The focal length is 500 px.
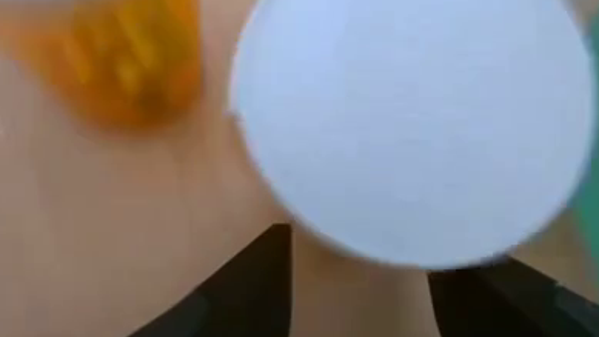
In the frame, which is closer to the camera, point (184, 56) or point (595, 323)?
point (595, 323)

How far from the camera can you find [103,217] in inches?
4.67

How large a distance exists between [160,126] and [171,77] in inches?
0.50

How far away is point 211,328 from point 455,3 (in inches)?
2.30

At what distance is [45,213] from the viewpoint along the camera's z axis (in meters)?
0.117

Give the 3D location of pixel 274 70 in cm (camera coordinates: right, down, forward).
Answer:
(-0.4, -1.5, 7.3)

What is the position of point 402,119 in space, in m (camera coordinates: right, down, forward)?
(0.016, -0.007, 0.074)

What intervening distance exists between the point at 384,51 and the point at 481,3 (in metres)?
0.017

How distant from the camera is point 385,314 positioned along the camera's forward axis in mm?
122

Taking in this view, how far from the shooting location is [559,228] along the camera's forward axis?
13.9cm

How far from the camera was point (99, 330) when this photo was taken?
112 mm

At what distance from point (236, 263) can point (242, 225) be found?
39 millimetres

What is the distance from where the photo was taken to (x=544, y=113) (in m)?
0.076

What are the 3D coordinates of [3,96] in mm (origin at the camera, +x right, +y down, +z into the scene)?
(-73, -18, 124)

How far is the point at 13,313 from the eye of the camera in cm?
11.1

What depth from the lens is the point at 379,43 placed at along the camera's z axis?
7.5cm

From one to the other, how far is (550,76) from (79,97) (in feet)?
0.343

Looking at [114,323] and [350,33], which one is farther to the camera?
[114,323]

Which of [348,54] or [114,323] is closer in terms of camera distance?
[348,54]

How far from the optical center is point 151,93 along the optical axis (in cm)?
12.5
